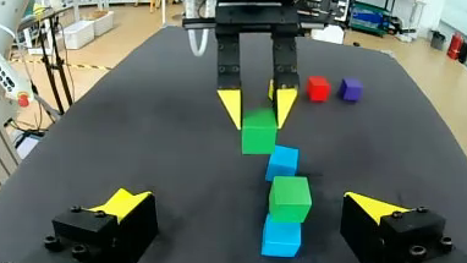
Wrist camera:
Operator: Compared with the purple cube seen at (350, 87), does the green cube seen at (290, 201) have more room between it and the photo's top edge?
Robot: yes
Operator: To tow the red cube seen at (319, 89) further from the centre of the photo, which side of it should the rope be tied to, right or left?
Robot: right
